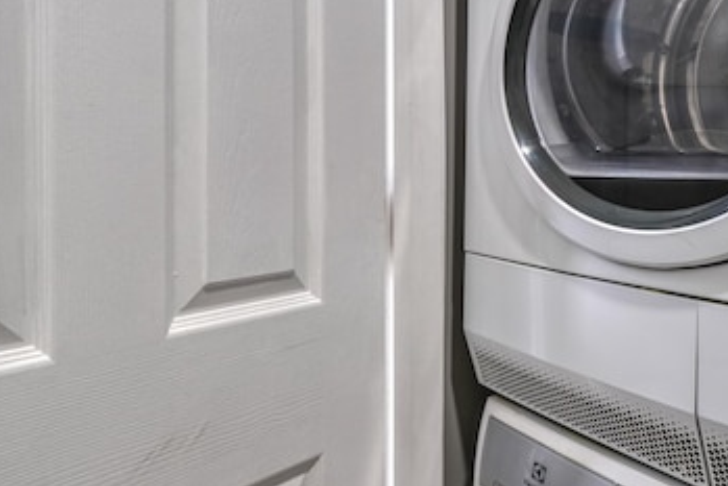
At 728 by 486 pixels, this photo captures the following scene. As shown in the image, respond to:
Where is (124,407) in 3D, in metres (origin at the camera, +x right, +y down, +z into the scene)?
(-0.25, 0.17, 0.68)

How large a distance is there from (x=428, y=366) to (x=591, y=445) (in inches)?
11.1

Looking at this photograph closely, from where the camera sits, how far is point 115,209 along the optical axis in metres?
0.64

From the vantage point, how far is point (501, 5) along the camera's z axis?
0.91 metres

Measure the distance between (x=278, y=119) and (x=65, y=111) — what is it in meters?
0.27

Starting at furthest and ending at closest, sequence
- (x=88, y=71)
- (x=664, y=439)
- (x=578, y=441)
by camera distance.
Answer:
(x=578, y=441)
(x=664, y=439)
(x=88, y=71)

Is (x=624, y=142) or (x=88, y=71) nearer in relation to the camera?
(x=88, y=71)

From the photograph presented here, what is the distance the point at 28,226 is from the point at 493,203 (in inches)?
25.6

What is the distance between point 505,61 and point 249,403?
2.00 feet

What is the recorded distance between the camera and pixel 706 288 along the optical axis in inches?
26.9

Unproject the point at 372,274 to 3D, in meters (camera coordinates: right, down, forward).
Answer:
(0.01, 0.04, 0.96)

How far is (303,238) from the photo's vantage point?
0.85m

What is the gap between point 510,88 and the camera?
91 centimetres

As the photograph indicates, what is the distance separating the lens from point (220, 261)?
0.75m

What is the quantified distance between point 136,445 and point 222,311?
167 mm

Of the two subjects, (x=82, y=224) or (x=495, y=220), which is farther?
(x=495, y=220)

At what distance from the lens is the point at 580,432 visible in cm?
89

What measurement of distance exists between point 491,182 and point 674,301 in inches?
13.2

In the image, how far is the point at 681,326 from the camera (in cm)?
71

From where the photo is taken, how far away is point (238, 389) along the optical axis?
2.58ft

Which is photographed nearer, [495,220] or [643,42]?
[643,42]

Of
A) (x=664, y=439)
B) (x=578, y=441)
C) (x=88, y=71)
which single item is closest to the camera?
(x=88, y=71)

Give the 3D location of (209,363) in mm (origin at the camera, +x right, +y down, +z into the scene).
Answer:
(-183, 139, 750)
